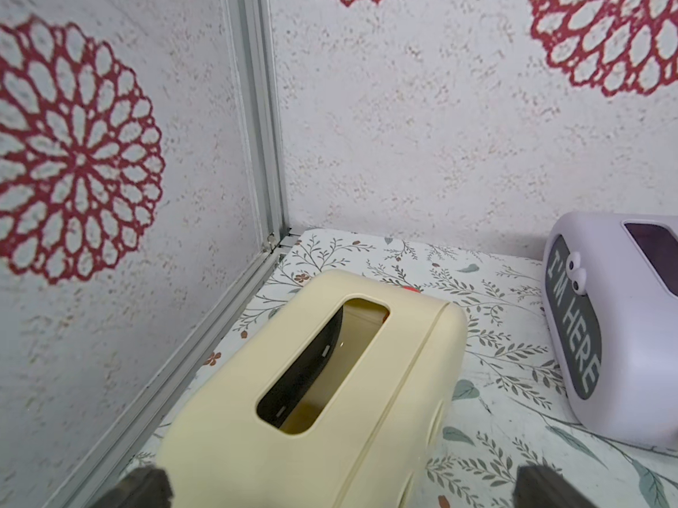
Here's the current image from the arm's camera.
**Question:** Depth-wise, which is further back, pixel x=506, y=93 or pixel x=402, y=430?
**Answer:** Pixel x=506, y=93.

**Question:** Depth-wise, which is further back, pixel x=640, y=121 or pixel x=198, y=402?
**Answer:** Pixel x=640, y=121.

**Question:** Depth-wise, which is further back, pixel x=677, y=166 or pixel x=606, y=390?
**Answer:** Pixel x=677, y=166.

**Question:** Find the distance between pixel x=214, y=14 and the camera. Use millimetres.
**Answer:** Approximately 396mm.

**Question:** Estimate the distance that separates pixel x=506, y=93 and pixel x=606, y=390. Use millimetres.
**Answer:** Approximately 293mm.

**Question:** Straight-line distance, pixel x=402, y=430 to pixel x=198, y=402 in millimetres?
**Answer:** Approximately 96mm.

